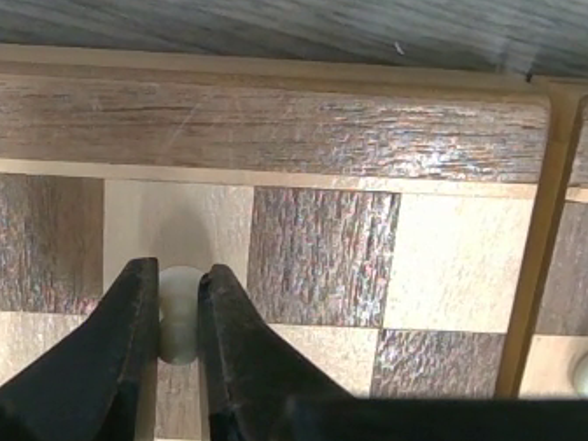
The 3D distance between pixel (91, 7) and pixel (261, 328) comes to 9.2 cm.
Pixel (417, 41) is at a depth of 17.4 cm.
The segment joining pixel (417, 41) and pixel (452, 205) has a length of 4.0 cm.
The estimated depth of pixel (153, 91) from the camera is 14.2 cm.
